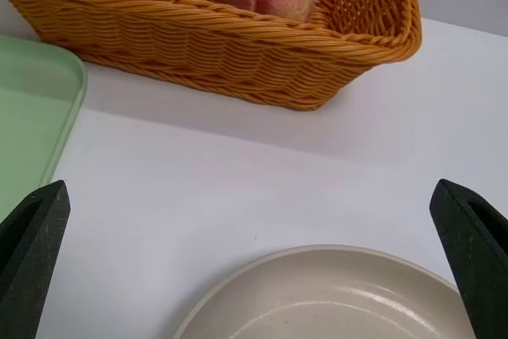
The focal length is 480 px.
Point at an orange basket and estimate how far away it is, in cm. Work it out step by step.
Pixel: (172, 36)
Edges: (34, 29), (420, 29)
Apparent size = 420 - 34 = 386 px
True size ≈ 26.5 cm
Depth = focal length × true size / apparent size = 480 × 26.5 / 386 = 33.0 cm
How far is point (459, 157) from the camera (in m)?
0.377
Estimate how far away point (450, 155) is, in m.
0.378
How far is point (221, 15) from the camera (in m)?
0.281
